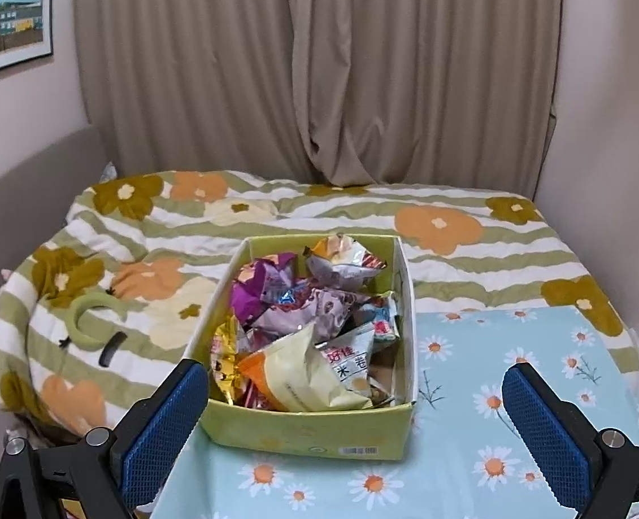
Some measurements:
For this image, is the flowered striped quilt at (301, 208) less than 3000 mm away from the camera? Yes
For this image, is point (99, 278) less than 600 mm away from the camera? No
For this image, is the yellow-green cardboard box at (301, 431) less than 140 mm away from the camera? No
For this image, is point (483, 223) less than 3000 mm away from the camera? Yes
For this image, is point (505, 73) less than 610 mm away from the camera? No
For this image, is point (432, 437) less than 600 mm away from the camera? Yes
